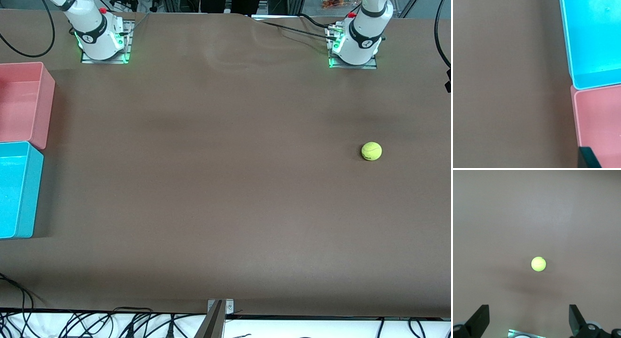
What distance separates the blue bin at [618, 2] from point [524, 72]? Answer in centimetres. 28.5 centimeters
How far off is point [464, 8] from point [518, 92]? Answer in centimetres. 24.8 centimeters
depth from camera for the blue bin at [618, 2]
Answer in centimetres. 60.2 centimeters
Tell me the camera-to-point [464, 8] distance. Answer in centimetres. 58.6 centimeters
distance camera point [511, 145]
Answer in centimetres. 66.7 centimeters
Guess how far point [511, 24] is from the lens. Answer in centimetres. 60.0 centimeters
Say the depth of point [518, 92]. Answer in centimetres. 63.8 centimeters
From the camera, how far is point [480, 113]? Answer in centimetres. 64.6 centimeters
